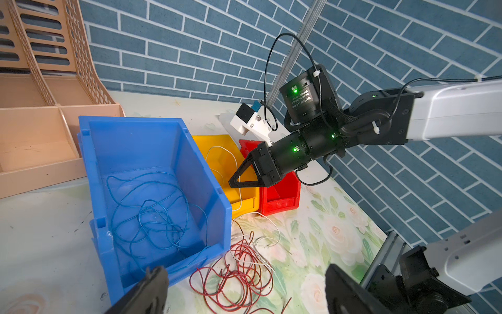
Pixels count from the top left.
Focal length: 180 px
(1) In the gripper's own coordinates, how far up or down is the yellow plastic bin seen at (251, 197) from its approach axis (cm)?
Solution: Down 13.2 centimetres.
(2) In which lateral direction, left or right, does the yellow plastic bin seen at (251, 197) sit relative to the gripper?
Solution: Right.
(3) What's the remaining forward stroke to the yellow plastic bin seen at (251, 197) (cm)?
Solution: 24.2 centimetres.
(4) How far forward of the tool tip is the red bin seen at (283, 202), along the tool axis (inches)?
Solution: 10.6 inches.
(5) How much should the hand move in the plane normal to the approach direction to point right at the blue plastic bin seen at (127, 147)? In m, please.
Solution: Left 0.208 metres, down 0.022 metres.
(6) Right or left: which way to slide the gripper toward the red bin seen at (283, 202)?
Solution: Right.
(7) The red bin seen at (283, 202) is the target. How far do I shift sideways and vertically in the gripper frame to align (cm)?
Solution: Right 8.8 centimetres, down 16.2 centimetres.
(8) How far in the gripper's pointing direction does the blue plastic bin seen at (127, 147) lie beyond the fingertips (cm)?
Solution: 23.1 centimetres.
